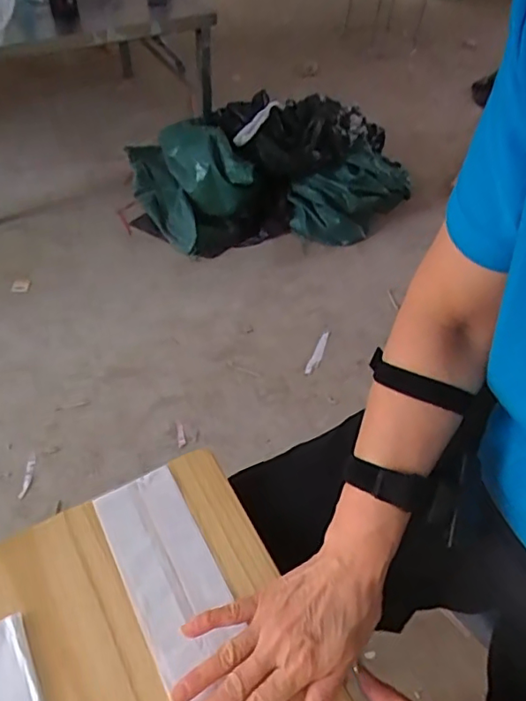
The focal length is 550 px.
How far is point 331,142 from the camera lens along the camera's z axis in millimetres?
1391

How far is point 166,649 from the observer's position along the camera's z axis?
419 millimetres

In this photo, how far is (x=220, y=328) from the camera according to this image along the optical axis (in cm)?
123.4

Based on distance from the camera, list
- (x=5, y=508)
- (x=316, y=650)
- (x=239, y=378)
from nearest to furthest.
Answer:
1. (x=316, y=650)
2. (x=5, y=508)
3. (x=239, y=378)

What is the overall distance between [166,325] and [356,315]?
17.34 inches

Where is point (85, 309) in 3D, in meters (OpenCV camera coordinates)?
(-0.409, -0.094, 1.260)

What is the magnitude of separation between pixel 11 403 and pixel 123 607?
30.48 inches

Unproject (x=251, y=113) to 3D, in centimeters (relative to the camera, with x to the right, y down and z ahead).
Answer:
(-3.1, -61.2, 141.6)

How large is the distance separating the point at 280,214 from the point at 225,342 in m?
0.48

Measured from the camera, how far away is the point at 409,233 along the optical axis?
1.45 metres

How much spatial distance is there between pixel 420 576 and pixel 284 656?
0.628 ft

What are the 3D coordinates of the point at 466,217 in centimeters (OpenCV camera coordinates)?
(12.6, -8.2, 34.0)

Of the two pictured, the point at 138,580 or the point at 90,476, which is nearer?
the point at 138,580

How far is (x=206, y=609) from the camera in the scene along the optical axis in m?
0.44

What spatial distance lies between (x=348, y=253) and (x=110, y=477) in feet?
2.62

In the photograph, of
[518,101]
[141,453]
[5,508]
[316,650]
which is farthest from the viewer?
[141,453]

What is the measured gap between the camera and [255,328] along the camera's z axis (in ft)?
4.09

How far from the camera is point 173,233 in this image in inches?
56.01

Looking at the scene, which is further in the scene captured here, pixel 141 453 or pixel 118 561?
pixel 141 453

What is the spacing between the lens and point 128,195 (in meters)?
1.47

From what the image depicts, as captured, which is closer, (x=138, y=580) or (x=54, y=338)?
(x=138, y=580)

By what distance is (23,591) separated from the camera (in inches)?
17.23

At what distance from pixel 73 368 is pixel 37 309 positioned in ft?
0.65
